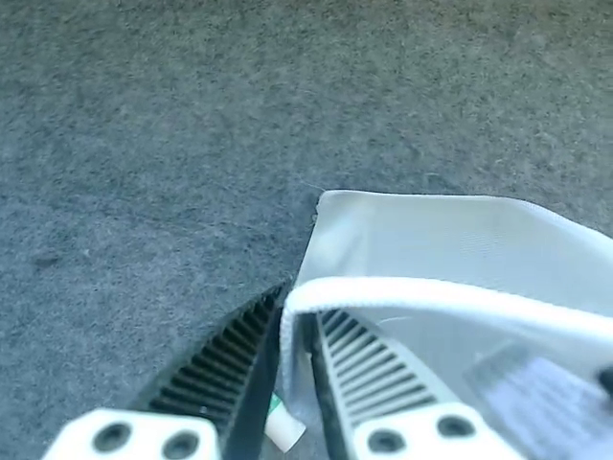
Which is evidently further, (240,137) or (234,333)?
(240,137)

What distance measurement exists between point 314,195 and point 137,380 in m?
0.155

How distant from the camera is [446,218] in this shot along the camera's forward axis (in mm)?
271

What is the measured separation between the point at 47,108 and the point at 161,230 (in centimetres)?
11.5

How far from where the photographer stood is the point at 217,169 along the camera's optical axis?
28.1cm

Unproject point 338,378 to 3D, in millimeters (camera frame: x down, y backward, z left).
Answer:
(30, -91, -7)

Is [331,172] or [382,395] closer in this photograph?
[382,395]

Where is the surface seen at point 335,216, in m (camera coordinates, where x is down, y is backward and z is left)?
(-0.011, -0.273, -0.020)

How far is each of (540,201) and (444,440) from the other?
25.0 centimetres

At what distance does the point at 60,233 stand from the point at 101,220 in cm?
2.6

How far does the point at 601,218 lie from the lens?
277 mm

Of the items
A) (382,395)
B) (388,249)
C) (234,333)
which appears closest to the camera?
(382,395)

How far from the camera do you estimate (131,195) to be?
0.277 meters

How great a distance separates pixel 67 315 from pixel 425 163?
0.243 meters

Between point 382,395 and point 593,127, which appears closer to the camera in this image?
point 382,395

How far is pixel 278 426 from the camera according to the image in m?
0.247

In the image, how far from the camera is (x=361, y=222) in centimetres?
27.0

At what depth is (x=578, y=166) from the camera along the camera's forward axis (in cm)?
28.4

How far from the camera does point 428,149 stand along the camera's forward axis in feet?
0.936

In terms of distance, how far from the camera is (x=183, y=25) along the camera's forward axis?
0.985 feet

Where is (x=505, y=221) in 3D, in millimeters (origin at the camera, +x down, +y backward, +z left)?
(-7, -270, -125)

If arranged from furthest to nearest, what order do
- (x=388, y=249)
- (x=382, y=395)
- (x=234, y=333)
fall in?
(x=388, y=249)
(x=234, y=333)
(x=382, y=395)

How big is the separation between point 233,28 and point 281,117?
74 mm
